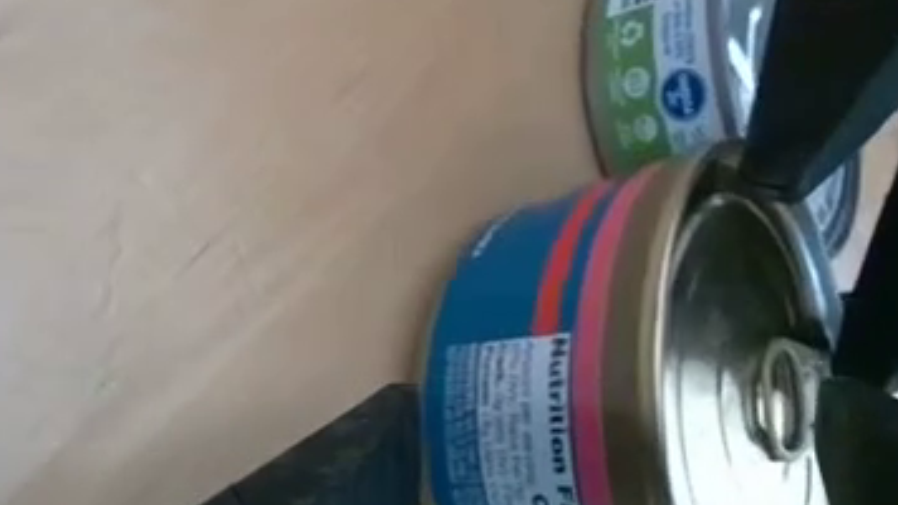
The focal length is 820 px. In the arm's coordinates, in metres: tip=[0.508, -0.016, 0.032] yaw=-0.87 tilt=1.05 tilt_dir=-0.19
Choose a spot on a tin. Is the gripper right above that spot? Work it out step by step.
Tin: at (631, 417)
Spot straight below the gripper: (608, 432)
Gap right in the image ≈ -0.002 m
Gap up in the image ≈ 0.001 m
Image right, in the arm's axes = (cos(yaw), sin(yaw)) = (cos(-0.87), sin(-0.87)) = (0.645, -0.764)
Image up, in the arm's axes = (-sin(yaw), cos(yaw)) = (0.764, 0.645)
Move = gap right · image right + gap up · image up = -0.002 · (0.645, -0.764) + 0.001 · (0.764, 0.645) = (-0.001, 0.002) m
Goal = tip + move = (0.508, -0.016) + (-0.001, 0.002) = (0.507, -0.014) m
Length of the move = √((-0.001)² + 0.002²) = 0.002 m
Lined up (within 0.02 m)? 0.002 < 0.02, so yes
